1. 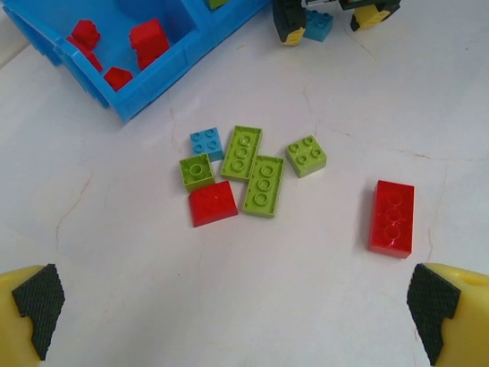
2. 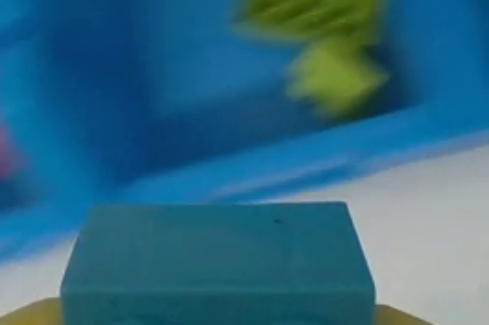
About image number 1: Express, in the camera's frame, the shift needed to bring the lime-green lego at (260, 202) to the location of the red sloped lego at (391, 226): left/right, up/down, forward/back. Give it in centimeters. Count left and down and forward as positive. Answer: [-11.0, +1.5, -4.7]
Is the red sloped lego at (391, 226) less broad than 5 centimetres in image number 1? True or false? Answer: true
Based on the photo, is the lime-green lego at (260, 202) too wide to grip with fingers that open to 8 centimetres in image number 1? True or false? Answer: false
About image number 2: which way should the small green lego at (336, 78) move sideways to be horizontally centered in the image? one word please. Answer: left
